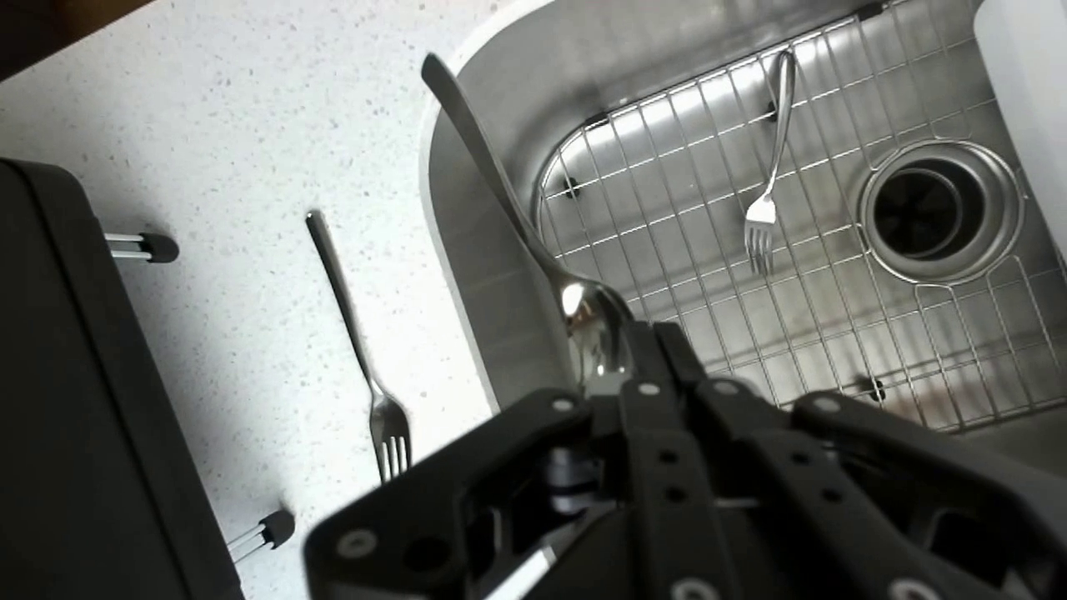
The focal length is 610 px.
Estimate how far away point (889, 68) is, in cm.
50.5
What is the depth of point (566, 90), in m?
0.51
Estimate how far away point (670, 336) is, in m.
0.16
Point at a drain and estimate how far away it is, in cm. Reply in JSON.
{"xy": [943, 198], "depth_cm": 52.0}
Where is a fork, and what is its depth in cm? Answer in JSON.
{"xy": [390, 434], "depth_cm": 37.3}
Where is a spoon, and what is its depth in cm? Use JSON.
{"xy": [594, 309], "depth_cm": 18.4}
